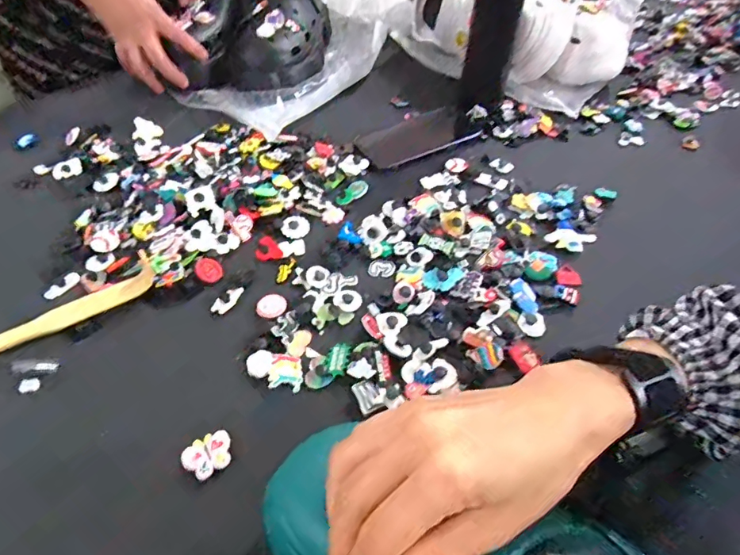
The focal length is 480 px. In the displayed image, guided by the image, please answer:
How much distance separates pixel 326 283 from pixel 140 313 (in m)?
0.172

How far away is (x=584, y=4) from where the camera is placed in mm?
686

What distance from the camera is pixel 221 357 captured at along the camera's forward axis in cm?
41.6

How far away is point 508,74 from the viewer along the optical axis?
685 millimetres

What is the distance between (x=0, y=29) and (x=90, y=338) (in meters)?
0.584

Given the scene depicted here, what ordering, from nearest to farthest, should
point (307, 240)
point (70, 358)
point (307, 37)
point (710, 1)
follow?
point (70, 358) → point (307, 240) → point (307, 37) → point (710, 1)

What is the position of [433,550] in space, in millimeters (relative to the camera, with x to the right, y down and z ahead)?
(27, 116, 203)

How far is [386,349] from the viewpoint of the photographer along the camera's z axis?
0.414 meters

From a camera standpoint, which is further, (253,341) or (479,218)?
(479,218)

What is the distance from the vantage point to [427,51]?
0.739 m

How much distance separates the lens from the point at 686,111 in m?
0.695

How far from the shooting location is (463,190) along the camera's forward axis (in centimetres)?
56.8

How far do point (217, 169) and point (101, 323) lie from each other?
0.743ft

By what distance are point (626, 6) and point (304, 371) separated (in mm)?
842

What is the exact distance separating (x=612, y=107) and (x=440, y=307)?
1.539 ft

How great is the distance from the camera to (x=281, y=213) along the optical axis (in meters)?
0.533

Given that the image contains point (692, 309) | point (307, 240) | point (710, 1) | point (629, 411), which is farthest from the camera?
point (710, 1)

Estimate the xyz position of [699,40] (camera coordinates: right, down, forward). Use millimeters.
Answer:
(586, -422, 848)

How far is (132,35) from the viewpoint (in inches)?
24.82

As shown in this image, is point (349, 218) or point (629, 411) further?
point (349, 218)

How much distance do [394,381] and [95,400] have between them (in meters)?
0.243

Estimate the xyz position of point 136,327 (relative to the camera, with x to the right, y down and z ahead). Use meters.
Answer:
(-0.209, 0.045, 0.428)
